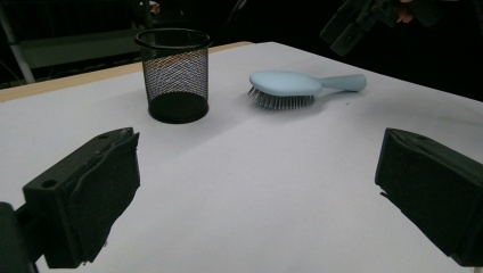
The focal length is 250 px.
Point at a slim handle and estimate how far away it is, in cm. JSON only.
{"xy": [351, 82], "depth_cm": 43.4}
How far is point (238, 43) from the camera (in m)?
0.705
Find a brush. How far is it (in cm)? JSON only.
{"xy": [284, 90], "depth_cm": 34.9}
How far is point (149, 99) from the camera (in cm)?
31.3
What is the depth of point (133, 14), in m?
1.797
